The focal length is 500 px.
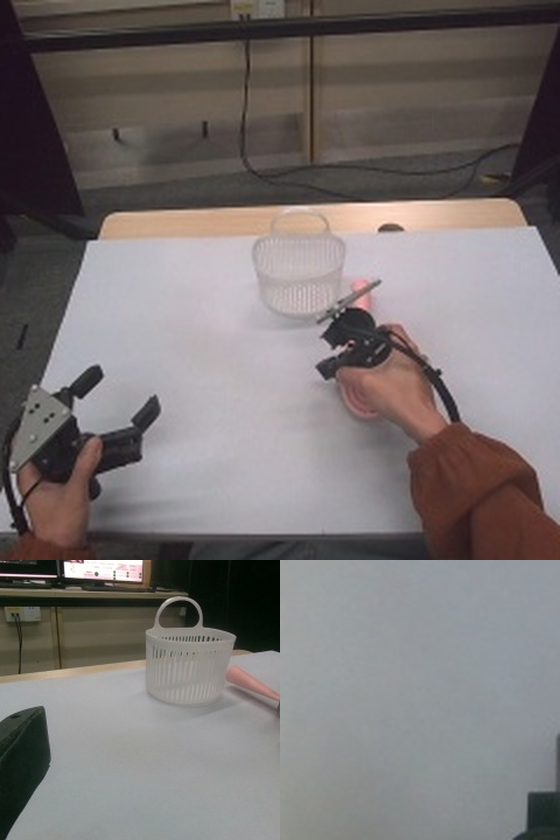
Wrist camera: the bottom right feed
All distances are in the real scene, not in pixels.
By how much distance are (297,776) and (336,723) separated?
19mm

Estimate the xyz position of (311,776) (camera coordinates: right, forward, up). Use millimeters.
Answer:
(-30, 156, -22)

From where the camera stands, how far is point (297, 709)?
165mm

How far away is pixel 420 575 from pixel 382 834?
0.079m

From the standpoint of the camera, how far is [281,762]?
6.34 inches

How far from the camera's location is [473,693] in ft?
0.476

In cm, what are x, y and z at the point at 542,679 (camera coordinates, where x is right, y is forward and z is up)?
(3.4, 13.9, 0.6)

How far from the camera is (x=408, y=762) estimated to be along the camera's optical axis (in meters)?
0.146

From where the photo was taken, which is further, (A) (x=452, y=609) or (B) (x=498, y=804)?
(A) (x=452, y=609)

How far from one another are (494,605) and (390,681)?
0.038 meters

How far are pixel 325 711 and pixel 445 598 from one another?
49mm

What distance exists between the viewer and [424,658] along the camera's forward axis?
0.507 feet

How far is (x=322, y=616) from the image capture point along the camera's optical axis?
0.566 feet

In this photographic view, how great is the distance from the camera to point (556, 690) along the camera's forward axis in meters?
0.136

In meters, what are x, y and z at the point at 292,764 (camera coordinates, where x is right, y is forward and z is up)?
(-0.035, 0.159, -0.019)

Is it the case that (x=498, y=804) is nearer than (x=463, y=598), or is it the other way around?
(x=498, y=804)

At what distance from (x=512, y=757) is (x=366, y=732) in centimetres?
4.4

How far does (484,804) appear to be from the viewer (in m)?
0.134

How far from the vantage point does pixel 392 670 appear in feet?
0.516
